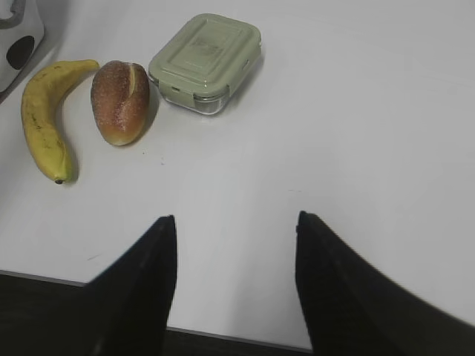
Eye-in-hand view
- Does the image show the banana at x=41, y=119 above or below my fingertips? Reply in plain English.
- The banana at x=41, y=119 appears above the fingertips in the image.
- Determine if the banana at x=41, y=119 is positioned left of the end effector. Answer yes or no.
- Yes
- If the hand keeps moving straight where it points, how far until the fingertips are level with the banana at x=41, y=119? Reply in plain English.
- The approach depth from the fingertips to the banana at x=41, y=119 is about 300 millimeters.
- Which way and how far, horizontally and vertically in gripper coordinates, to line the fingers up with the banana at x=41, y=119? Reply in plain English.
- The in-plane displacement from the gripper axis to the banana at x=41, y=119 amounts to 211 millimeters to the left and 51 millimeters down.
